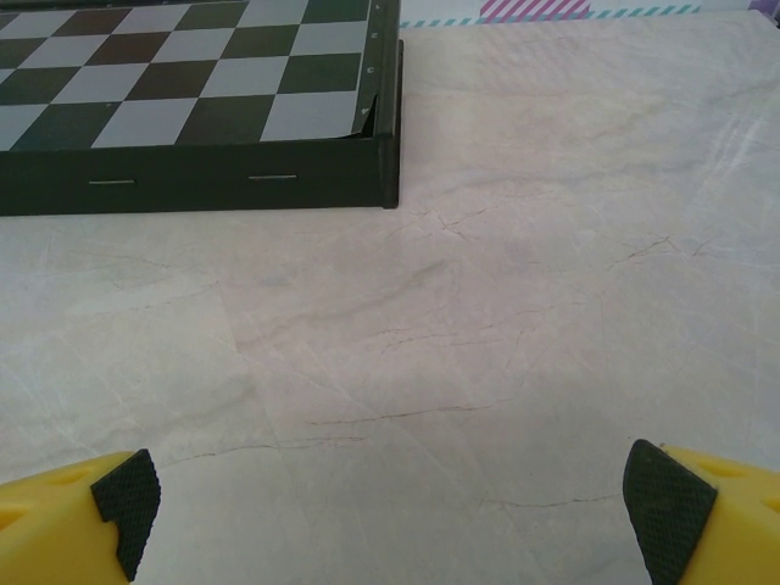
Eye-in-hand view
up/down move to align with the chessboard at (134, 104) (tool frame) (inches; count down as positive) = -2.1
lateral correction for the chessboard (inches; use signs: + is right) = -5.0
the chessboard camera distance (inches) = 9.4
